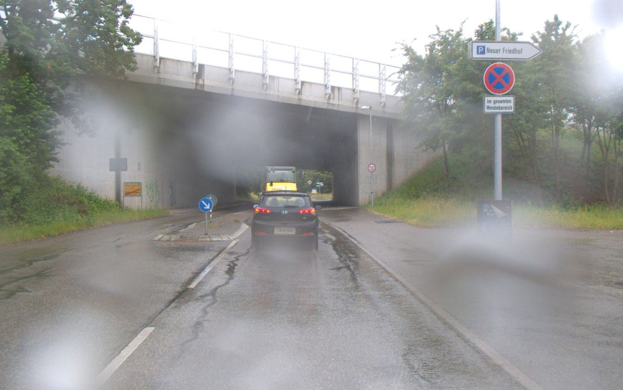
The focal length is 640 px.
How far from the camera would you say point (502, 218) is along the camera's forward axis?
81.8 feet

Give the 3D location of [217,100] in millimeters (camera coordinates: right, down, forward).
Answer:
(-6303, -6006, 42345)

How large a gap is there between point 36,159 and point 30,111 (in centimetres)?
179

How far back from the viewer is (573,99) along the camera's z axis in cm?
3145

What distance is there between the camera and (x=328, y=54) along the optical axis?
45.1 m

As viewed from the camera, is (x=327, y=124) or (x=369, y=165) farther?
(x=327, y=124)

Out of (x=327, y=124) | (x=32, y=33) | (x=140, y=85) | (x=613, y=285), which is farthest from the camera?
(x=327, y=124)

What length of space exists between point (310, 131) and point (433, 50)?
1688 inches

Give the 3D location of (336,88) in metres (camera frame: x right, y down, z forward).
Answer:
(1.77, -7.24, 45.39)

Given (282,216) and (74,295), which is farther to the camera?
(282,216)

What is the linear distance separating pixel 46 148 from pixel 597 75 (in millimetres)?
25322

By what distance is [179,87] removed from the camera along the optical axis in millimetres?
38745

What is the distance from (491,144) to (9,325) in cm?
2842

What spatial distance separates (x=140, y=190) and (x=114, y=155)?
4328 mm

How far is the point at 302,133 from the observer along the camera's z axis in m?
57.5

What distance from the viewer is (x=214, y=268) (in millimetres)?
19100

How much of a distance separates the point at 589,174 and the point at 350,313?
4364cm

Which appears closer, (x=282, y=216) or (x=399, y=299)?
(x=399, y=299)

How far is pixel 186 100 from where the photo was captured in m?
41.1

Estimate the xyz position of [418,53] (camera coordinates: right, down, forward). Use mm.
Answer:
(2126, -2665, 12635)

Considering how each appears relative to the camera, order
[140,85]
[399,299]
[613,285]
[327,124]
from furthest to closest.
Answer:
[327,124]
[140,85]
[613,285]
[399,299]

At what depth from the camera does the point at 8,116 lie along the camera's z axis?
20.4 metres

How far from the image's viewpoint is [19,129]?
2116 centimetres
